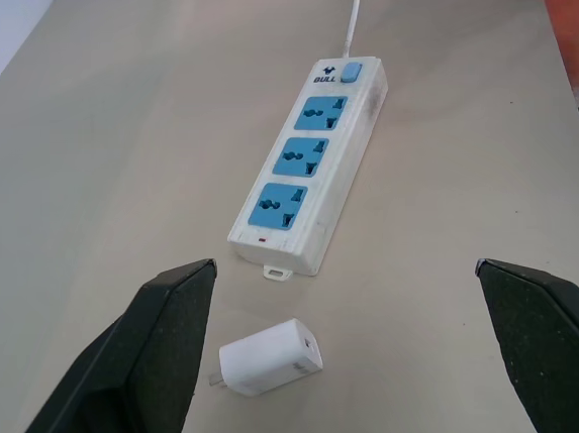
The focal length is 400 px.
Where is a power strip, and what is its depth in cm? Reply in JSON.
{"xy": [284, 226], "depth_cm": 24.3}
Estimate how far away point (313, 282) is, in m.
0.25
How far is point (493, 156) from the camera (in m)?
0.25
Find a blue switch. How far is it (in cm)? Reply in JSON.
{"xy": [352, 70], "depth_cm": 28.3}
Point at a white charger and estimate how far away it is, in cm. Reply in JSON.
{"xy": [278, 355], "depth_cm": 19.8}
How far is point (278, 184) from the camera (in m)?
0.26
